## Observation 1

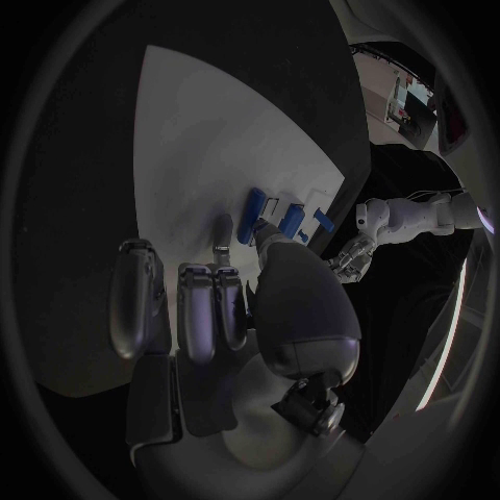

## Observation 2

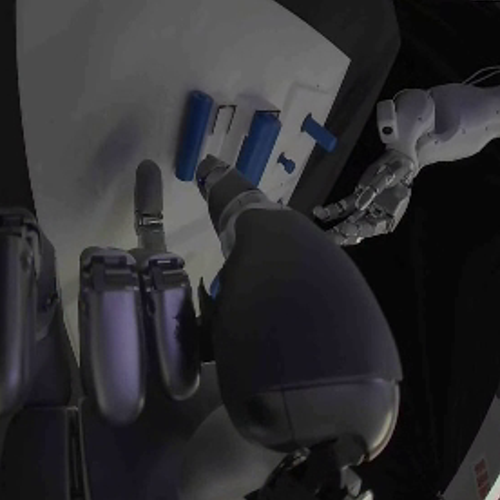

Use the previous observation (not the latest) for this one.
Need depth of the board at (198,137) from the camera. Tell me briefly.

The depth of the board at (198,137) is 3.0 in.

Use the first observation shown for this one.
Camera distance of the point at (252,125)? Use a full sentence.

The camera sees the point at (252,125) at a depth of 3.7 in.

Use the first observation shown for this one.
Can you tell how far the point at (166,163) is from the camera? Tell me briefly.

The point at (166,163) is at a depth of 2.9 in.

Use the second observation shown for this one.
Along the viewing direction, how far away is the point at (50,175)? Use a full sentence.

Measured from the camera, the point at (50,175) is 3.5 in away.

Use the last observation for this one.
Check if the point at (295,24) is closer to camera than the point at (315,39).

yes

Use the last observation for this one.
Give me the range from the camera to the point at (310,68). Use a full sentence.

The estimated depth of the point at (310,68) from the camera is 9.2 in.

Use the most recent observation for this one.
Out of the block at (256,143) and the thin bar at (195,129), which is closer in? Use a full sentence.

Of the thin bar at (195,129) and the block at (256,143), the one nearer the lens is the thin bar.

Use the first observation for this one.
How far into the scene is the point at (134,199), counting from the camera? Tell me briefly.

The depth of the point at (134,199) is 2.9 in.

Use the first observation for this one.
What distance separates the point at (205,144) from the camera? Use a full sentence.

Along the camera's viewing axis, the point at (205,144) is 3.2 in out.

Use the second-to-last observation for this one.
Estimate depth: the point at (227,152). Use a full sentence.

Seen from the camera, the point at (227,152) lies at a depth of 3.8 in.

